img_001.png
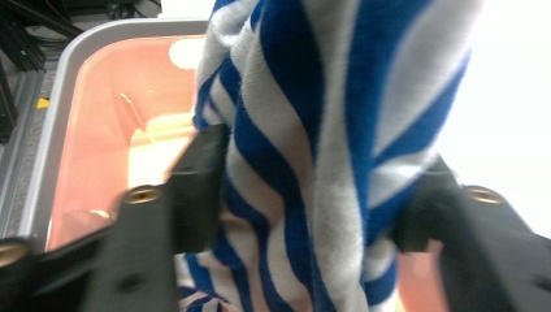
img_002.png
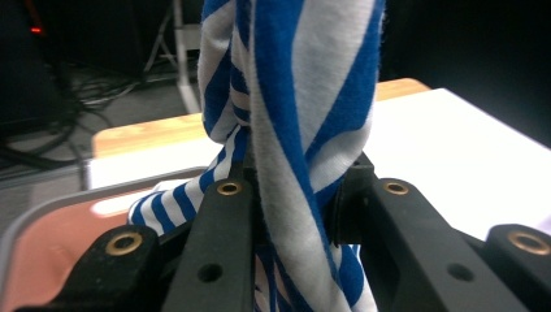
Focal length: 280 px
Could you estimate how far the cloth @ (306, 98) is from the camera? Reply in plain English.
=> Somewhere near 6.5 centimeters.
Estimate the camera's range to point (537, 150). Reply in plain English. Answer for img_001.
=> Roughly 28.3 centimeters from the viewpoint.
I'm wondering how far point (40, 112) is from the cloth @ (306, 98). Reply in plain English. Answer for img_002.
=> Roughly 181.5 centimeters.
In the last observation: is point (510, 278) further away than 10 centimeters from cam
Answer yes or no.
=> no
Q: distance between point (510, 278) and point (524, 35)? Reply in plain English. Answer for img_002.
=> Estimated: 109.2 centimeters.
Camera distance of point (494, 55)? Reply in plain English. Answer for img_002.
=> Around 90.1 centimeters.
